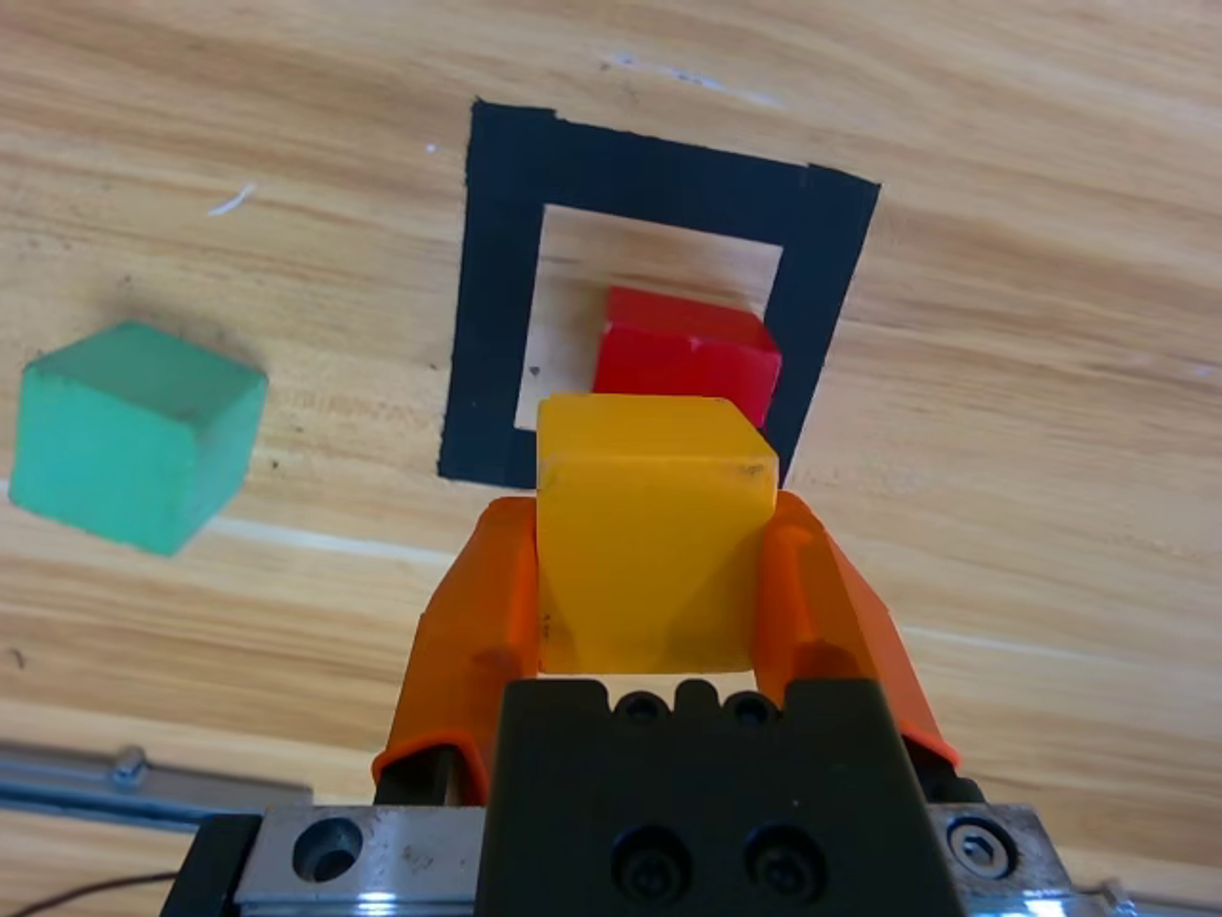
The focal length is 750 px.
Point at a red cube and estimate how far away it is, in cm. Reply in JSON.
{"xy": [686, 354], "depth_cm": 16.5}
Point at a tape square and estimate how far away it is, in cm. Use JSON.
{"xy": [495, 287], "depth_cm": 19.9}
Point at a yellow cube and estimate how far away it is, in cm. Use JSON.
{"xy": [650, 516], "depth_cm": 12.5}
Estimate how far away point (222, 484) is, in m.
0.204
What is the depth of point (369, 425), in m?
0.217
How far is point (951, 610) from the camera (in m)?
0.244
